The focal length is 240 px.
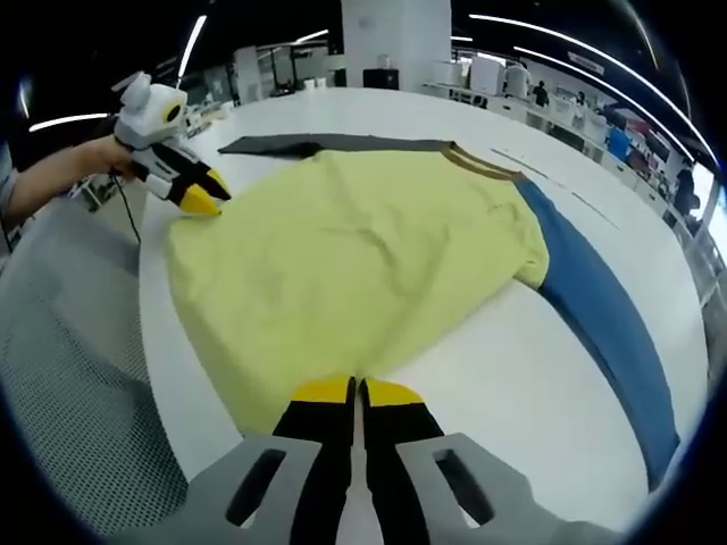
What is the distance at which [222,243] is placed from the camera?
195 mm

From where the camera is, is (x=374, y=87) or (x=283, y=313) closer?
(x=283, y=313)

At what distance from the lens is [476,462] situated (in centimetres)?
4.3

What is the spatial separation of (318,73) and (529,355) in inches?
245.52

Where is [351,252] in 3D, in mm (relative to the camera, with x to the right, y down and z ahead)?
(-5, -16, 180)

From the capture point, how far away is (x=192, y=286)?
159 millimetres

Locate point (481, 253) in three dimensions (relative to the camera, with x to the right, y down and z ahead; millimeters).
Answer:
(94, -15, 168)

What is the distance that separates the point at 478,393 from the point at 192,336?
189 millimetres

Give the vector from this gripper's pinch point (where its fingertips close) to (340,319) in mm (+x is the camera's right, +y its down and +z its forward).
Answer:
(-22, -28, 16)

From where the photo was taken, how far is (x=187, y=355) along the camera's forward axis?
0.426ft

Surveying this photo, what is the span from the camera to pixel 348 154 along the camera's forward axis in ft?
1.014

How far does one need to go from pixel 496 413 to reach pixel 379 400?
0.076 metres

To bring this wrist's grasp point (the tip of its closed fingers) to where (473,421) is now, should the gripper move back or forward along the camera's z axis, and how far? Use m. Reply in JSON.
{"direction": "back", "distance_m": 0.027}

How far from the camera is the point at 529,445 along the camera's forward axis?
3.25 inches

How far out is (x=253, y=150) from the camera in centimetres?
38.1

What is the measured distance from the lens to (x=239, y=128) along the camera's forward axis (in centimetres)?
58.3

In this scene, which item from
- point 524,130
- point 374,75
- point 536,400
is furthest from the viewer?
point 374,75

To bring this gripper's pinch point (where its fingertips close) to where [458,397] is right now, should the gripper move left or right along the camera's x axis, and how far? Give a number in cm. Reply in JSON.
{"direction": "right", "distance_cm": 4.3}

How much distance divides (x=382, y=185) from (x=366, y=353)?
0.186 m

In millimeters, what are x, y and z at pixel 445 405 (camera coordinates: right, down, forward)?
(47, 71, 109)

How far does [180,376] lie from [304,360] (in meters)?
0.094

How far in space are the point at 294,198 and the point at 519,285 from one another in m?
0.228

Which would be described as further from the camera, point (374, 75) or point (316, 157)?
point (374, 75)

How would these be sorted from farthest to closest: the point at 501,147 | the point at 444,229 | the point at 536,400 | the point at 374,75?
the point at 374,75, the point at 501,147, the point at 444,229, the point at 536,400

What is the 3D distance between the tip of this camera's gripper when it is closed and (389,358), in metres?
0.011

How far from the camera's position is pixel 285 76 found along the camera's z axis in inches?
172.27
